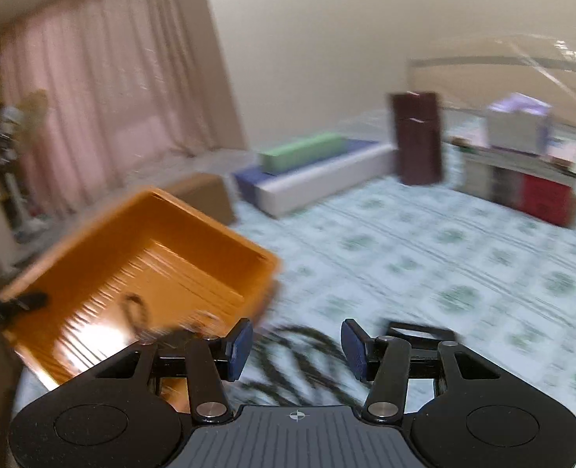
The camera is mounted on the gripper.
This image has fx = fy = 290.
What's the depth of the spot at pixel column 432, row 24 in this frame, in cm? 131.3 centimetres
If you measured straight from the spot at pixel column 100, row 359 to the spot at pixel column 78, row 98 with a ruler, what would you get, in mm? 1998 millimetres
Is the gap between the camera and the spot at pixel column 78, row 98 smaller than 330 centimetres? yes
